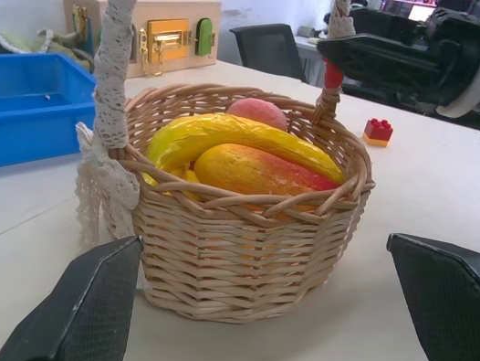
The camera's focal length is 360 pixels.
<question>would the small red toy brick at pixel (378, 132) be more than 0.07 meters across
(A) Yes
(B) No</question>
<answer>(B) No</answer>
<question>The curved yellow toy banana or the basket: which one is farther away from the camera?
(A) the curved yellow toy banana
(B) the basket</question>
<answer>(A) the curved yellow toy banana</answer>
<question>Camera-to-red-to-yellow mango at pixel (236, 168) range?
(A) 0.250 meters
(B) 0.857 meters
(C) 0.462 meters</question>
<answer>(A) 0.250 meters</answer>
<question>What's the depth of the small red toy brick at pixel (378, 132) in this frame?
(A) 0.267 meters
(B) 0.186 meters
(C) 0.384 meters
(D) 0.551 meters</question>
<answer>(D) 0.551 meters</answer>
